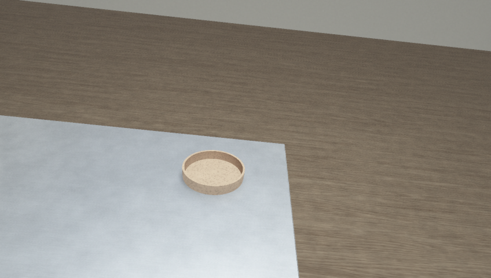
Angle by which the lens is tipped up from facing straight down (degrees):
60 degrees
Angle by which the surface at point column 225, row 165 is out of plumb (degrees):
90 degrees
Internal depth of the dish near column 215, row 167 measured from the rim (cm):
2 centimeters
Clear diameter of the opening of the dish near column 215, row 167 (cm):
11 centimeters
